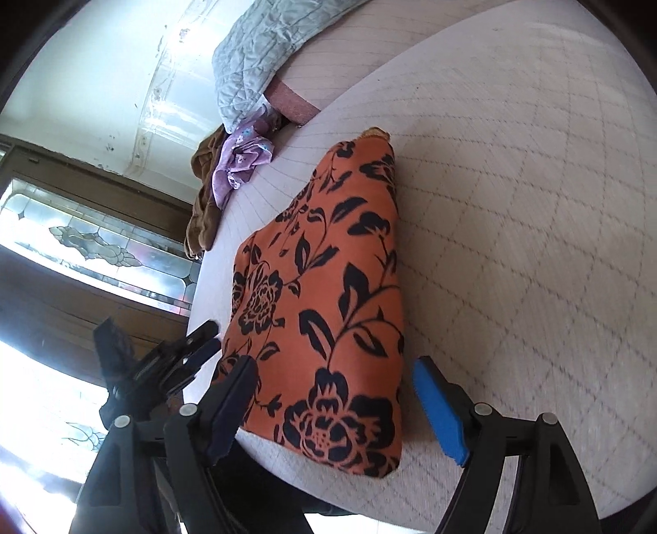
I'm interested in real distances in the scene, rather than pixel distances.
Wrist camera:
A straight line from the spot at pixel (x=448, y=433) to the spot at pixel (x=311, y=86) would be 634mm long.
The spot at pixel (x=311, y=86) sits 443mm from the camera.
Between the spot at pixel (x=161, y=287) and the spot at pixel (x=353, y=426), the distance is 1213mm.
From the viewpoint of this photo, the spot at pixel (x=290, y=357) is 179mm away.
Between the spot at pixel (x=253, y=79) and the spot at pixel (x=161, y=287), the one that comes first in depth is the spot at pixel (x=253, y=79).
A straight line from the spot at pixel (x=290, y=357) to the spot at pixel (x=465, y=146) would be 227mm long.
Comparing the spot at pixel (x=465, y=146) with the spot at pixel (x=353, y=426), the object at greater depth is the spot at pixel (x=465, y=146).
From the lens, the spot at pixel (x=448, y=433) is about 71mm away.
